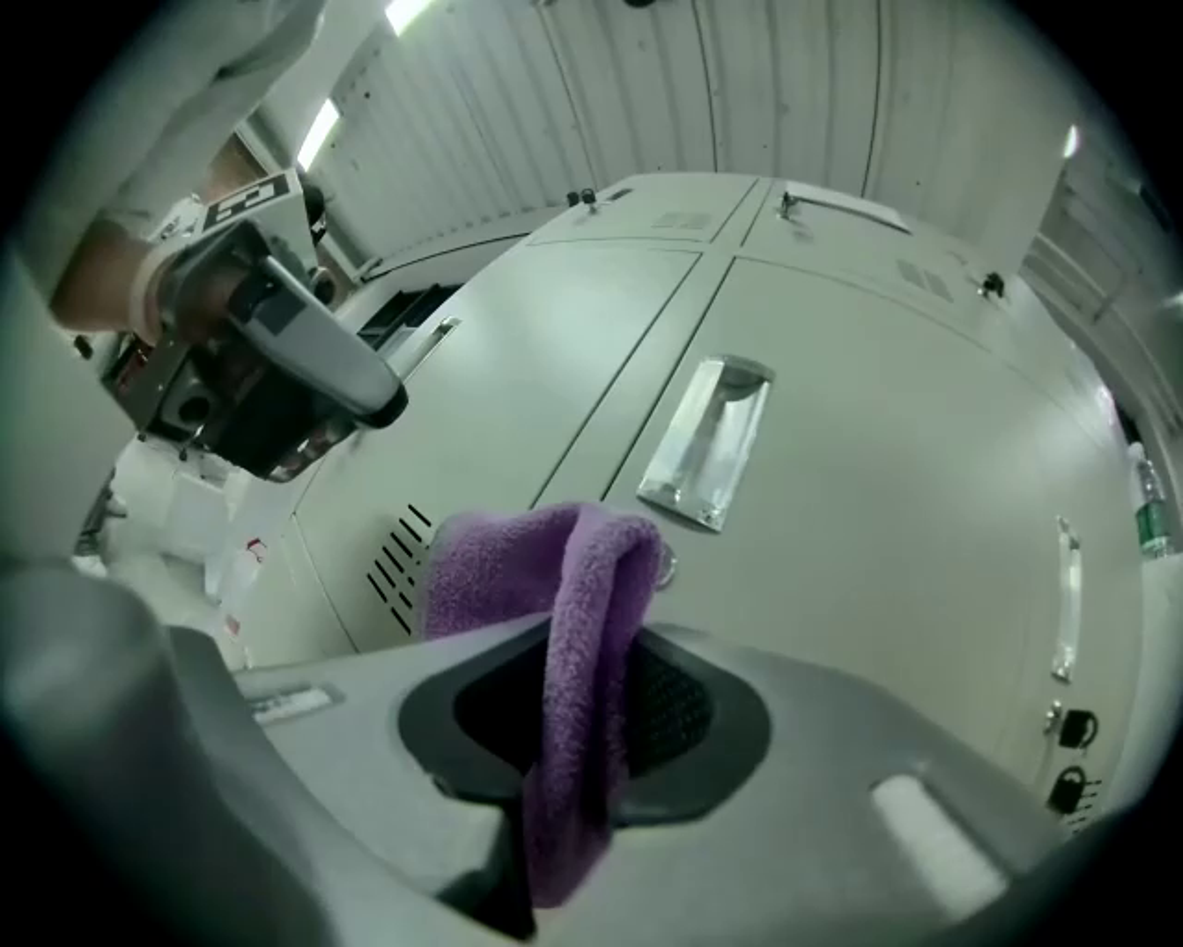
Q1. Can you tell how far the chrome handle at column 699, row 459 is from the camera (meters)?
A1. 0.135 m

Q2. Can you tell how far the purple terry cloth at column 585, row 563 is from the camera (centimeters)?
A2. 7.9 cm

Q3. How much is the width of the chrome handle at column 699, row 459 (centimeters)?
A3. 4.4 cm

